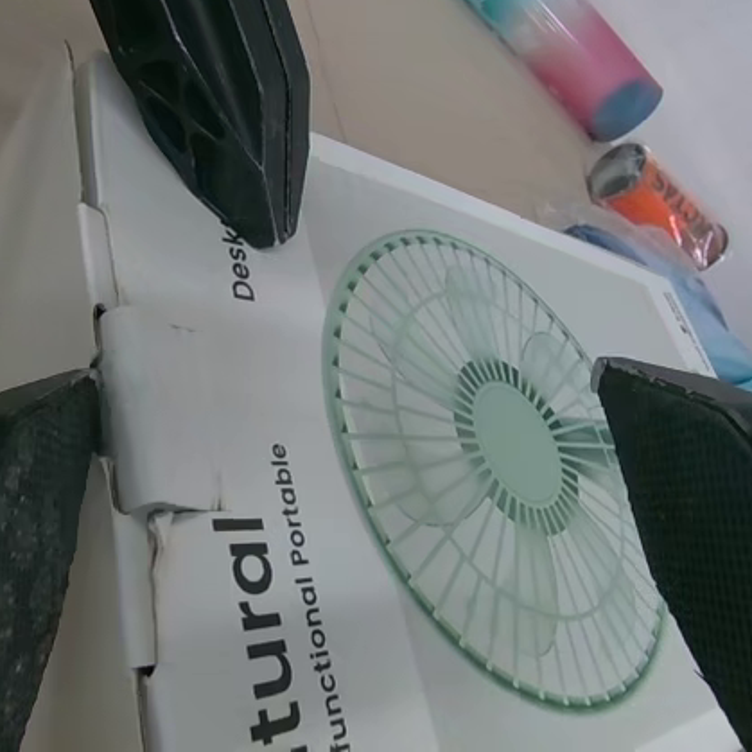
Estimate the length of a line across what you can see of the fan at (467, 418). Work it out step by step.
Real size ≈ 9.8 cm
Opposite edges: (412, 233), (552, 702)
Apparent size = √((552 − 412)² + (702 − 233)²) = 489 px
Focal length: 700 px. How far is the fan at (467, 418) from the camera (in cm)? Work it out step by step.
Depth = focal length × real size ÷ apparent size = 700 × 9.8 ÷ 489 = 14.0 cm
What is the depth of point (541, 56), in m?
0.54
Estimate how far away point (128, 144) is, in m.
0.12
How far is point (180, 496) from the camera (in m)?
0.09
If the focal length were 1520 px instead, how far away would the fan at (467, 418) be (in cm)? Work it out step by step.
Depth = focal length × real size ÷ apparent size = 1520 × 9.8 ÷ 489 = 30.5 cm
